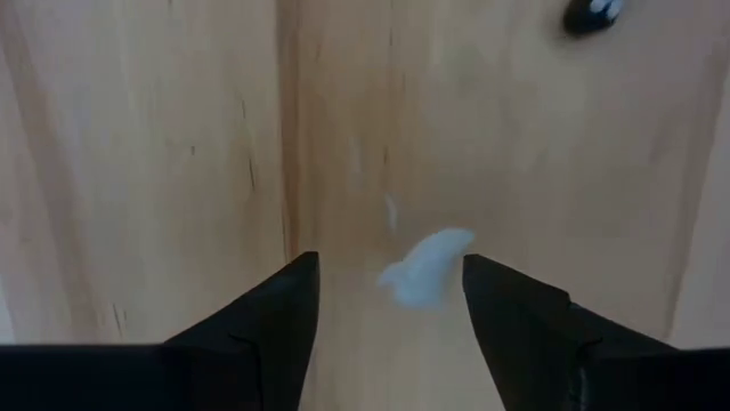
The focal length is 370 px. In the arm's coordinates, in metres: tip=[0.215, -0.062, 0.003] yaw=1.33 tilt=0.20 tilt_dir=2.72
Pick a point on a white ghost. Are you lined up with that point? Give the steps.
White ghost: pixel (416, 274)
Where the gripper would land: (396, 258)
Gap right in the picture ≈ 0.008 m
Gap up in the picture ≈ -0.006 m
Picture right, in the arm's axes = (cos(yaw), sin(yaw)) = (cos(1.33), sin(1.33)) = (0.238, 0.971)
Picture up, in the arm's axes = (-sin(yaw), cos(yaw)) = (-0.971, 0.238)
Move = gap right × picture right + gap up × picture up = 0.008 × (0.238, 0.971) + (-0.006) × (-0.971, 0.238) = (0.008, 0.006) m
New position = tip + move = (0.215, -0.062) + (0.008, 0.006) = (0.223, -0.056) m
Length of the move = √(0.008² + 0.006²) = 0.010 m
Lined up (within 0.02 m)? 0.010 < 0.02, so yes
